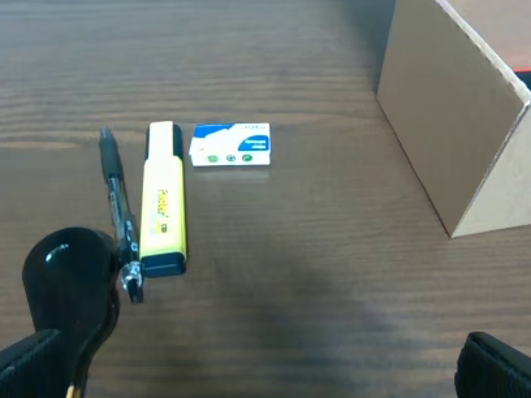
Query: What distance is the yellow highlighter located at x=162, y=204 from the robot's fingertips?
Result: 167 millimeters.
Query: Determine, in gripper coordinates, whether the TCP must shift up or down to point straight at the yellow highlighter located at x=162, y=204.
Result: Down.
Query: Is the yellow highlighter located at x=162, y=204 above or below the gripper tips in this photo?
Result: Above.
